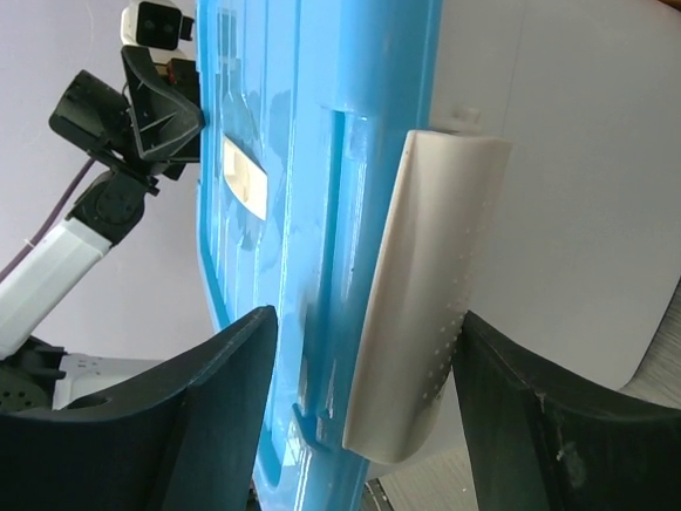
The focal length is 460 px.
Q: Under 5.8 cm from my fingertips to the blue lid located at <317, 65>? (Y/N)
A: N
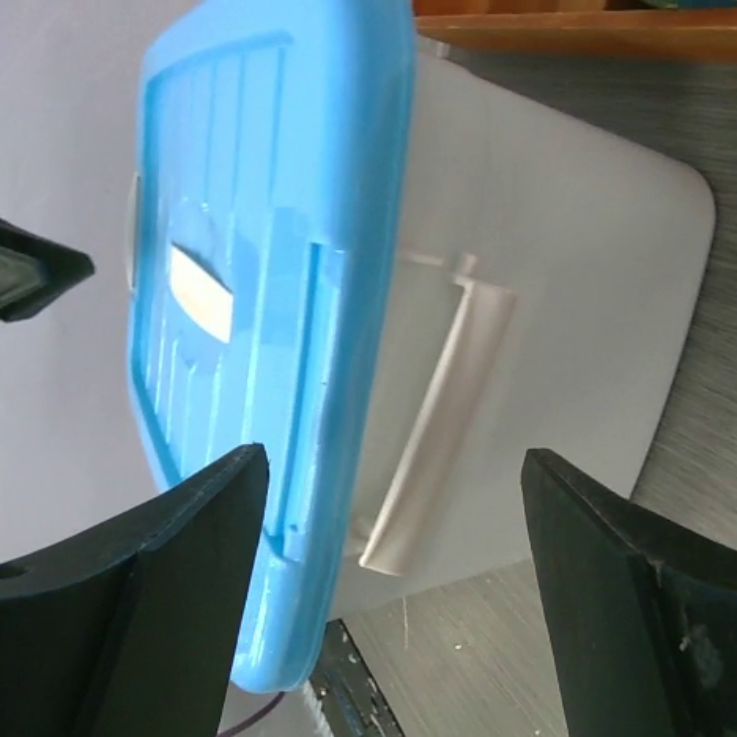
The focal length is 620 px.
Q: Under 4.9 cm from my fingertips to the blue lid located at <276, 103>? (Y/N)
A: N
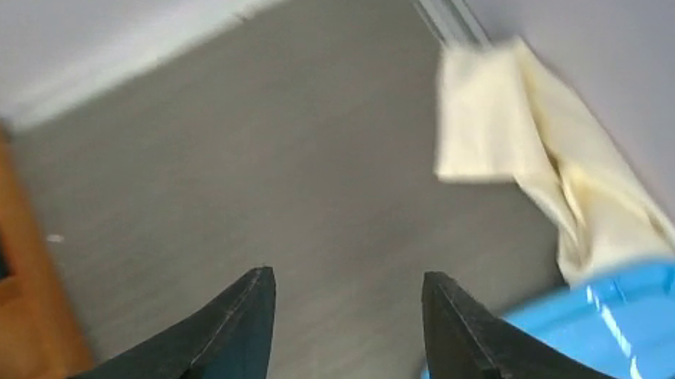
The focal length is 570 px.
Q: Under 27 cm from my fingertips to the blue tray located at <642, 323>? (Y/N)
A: N
